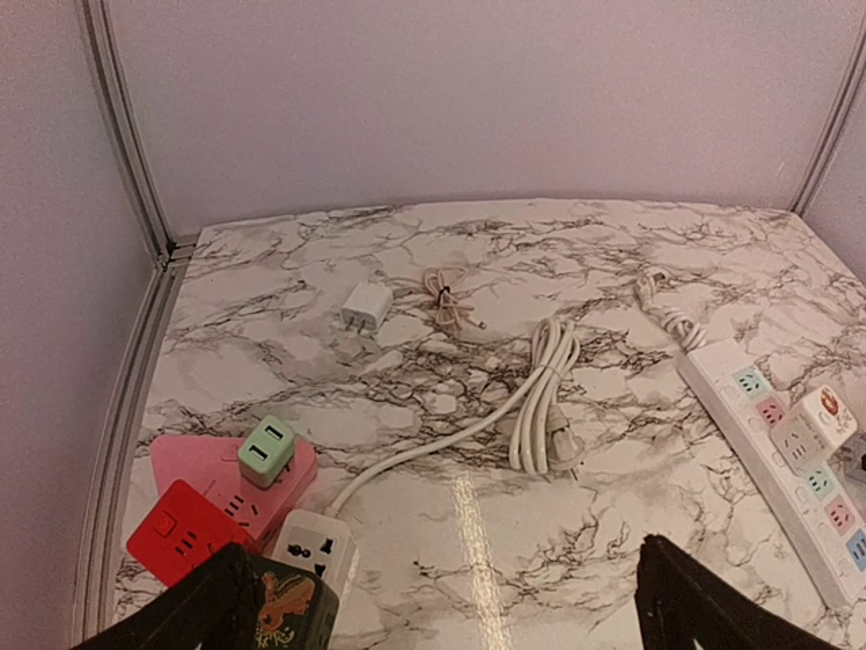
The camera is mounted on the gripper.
**Is the plug @ column 366, row 310 leftward or rightward of the gripper?
1. right
2. left**
2

**Could you work out how far sideways the hand needs to shift to line up with the white socket block @ column 819, row 423?
1. 0.32 m to the right
2. 0.32 m to the left**
1

**How much further along its pointing direction must the tool tip go to reach the level of the white socket block @ column 819, row 423?
1. 0.10 m
2. 0.06 m
3. 0.17 m**
3

